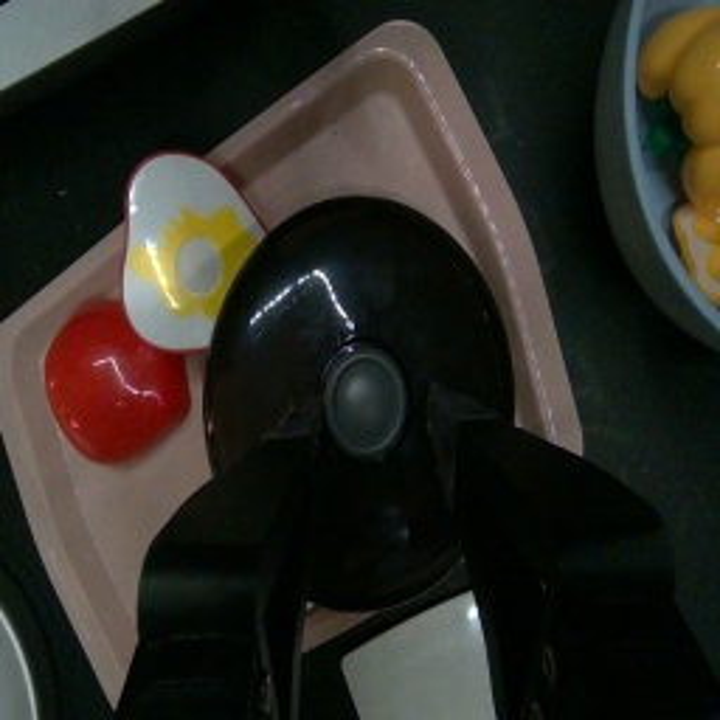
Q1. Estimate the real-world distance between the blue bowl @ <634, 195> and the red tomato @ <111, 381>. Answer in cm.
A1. 19.0 cm

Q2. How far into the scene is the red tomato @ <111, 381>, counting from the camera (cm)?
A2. 17.7 cm

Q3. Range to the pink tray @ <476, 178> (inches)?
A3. 6.7 in

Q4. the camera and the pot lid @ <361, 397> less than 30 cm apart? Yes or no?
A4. yes

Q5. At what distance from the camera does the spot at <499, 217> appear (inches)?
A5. 6.7 in

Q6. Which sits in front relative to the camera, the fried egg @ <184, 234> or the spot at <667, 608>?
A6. the spot at <667, 608>

